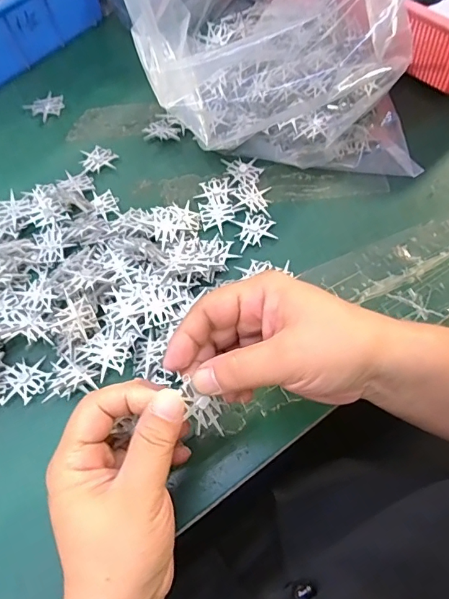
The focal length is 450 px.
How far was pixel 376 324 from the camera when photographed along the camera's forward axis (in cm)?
23.5

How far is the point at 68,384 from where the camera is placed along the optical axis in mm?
315

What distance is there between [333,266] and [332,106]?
5.51 inches

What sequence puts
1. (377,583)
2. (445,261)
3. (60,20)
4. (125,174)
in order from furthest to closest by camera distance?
(60,20) > (125,174) > (445,261) > (377,583)

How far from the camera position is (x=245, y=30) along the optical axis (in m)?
0.41

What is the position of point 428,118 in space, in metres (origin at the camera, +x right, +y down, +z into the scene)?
(0.193, -0.172, 0.424)

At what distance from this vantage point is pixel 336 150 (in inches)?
16.06

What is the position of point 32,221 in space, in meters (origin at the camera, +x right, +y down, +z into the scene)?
(-0.163, -0.067, 0.380)

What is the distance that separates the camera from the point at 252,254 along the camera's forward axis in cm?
37.0

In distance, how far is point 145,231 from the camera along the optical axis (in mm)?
364

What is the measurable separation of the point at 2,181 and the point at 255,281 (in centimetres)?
30.1

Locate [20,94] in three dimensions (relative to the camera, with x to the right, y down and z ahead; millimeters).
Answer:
(-213, -215, 468)

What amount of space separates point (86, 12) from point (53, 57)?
2.42 inches

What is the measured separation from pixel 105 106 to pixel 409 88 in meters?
0.30

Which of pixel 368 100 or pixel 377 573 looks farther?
pixel 368 100

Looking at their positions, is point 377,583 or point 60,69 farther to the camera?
point 60,69

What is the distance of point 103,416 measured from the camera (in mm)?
232

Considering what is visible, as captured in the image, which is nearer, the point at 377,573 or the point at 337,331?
the point at 377,573

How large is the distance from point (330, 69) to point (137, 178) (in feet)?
0.64

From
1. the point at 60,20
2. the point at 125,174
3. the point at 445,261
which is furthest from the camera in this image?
the point at 60,20

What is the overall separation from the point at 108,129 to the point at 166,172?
0.08 metres

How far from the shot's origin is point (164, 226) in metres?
0.36

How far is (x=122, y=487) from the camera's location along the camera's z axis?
0.693 feet
